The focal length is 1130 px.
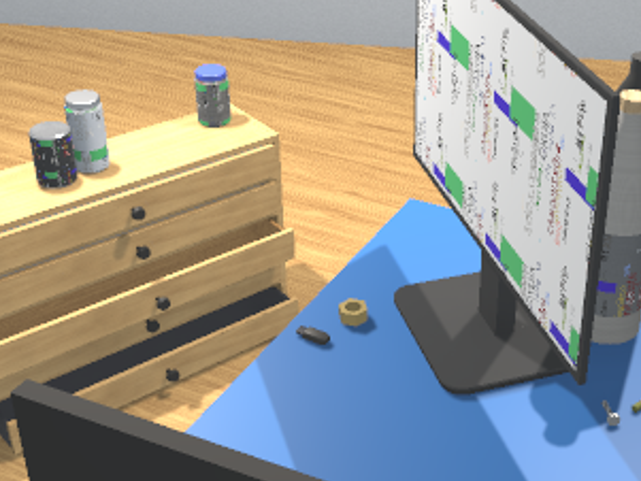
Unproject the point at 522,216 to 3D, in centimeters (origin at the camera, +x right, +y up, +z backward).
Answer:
(21.2, 2.6, -117.0)

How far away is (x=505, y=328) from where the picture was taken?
1.34 m

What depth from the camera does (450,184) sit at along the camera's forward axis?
1.38 m

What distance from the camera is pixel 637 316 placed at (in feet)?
4.36

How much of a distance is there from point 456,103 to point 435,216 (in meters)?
0.31

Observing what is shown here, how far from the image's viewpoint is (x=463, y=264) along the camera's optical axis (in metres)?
1.49

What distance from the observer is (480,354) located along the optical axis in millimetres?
1313

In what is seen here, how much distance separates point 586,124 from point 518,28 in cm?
16.3

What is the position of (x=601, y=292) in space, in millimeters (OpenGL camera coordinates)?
(330, -62, -1301)

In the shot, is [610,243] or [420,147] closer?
[610,243]

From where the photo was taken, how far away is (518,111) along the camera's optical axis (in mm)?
1137

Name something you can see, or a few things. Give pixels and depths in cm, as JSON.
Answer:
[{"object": "monitor", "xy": [505, 181], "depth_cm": 120.3}, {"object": "bottle", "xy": [629, 224], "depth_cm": 124.5}]

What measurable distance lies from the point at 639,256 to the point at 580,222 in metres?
0.27

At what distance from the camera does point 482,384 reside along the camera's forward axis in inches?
49.89

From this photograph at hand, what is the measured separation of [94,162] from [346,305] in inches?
39.91

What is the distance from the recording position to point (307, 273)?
2800 millimetres
